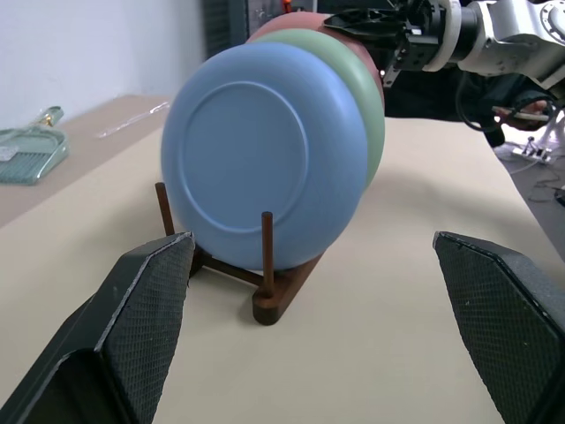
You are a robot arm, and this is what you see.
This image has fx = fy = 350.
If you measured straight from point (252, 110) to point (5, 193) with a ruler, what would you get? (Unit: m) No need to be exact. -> roughly 0.40 m
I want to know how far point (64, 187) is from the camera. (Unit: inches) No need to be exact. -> roughly 18 in
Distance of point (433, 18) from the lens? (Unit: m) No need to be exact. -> roughly 0.32 m
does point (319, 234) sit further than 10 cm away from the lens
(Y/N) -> Y
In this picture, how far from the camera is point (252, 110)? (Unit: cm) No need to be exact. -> roughly 25 cm
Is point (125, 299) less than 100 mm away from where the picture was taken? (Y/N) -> Y
